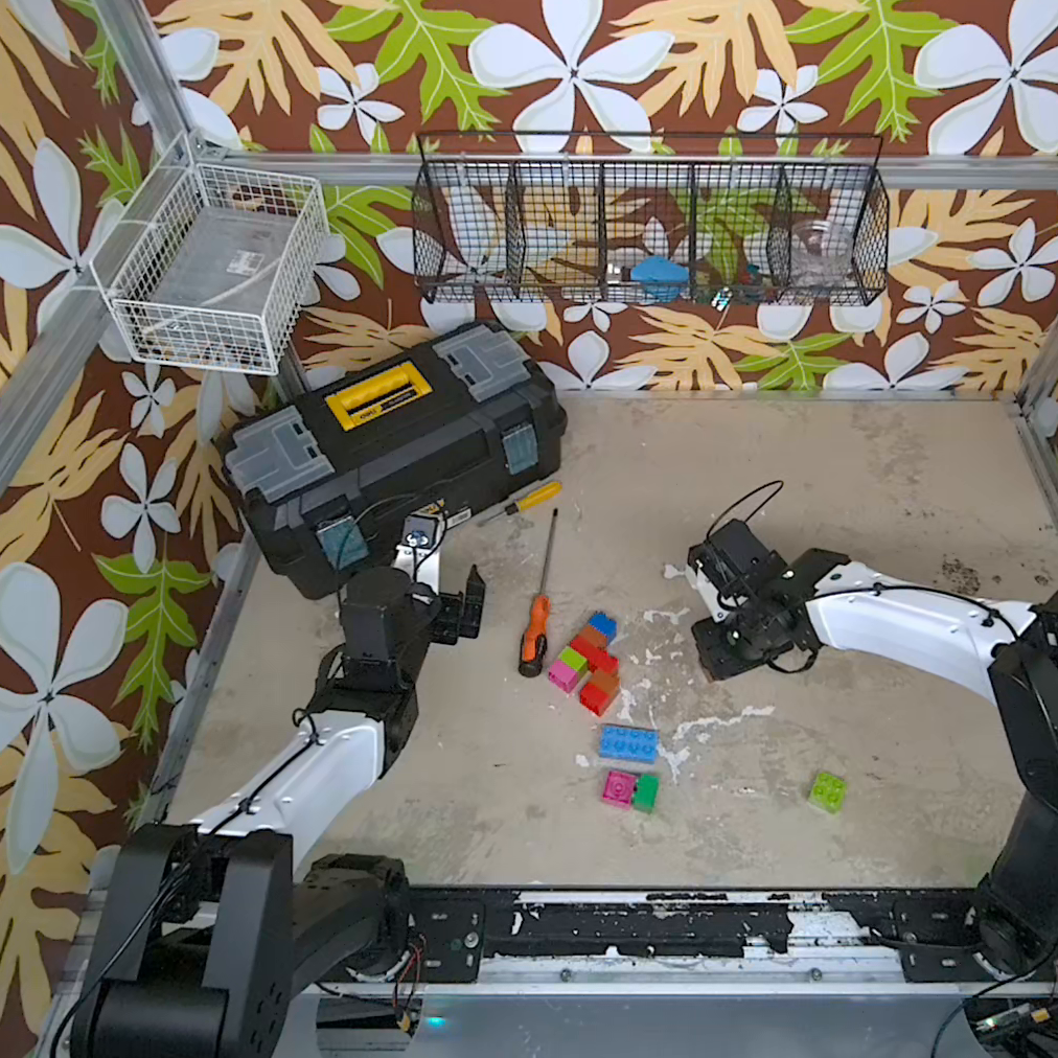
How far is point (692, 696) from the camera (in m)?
0.920
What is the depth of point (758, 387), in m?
1.262
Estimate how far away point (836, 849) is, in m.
0.816
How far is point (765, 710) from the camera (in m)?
0.906
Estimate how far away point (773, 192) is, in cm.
95.9
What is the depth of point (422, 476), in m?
0.940
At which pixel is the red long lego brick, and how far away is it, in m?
(597, 657), 0.923 m
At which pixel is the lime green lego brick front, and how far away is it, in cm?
(829, 792), 83.7 cm
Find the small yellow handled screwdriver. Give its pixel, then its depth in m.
(529, 501), 1.089 m
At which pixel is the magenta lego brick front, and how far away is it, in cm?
(618, 789), 83.5 cm
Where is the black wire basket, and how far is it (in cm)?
(653, 220), 102.1 cm
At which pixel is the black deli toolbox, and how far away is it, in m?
(351, 472), 0.903 m
